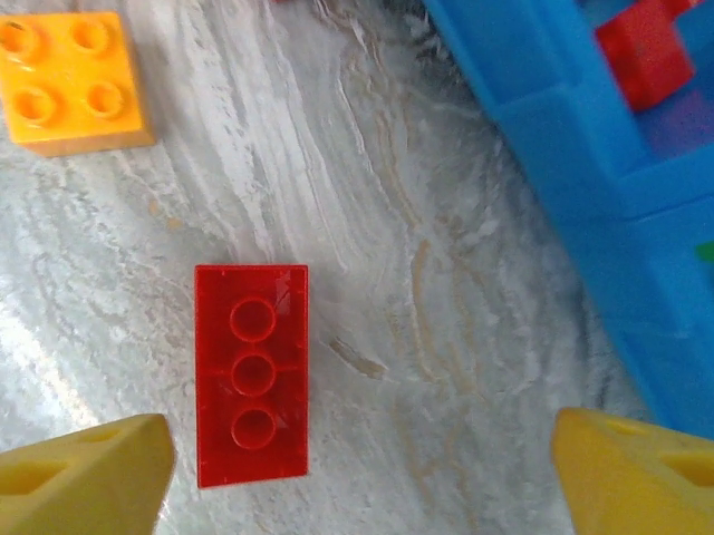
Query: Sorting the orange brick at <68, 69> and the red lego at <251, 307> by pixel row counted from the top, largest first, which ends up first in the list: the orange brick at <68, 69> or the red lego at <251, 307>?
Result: the red lego
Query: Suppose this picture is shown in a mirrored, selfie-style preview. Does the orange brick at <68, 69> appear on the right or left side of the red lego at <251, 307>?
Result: right
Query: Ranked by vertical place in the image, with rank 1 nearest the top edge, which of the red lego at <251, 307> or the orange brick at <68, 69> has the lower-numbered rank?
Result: the orange brick
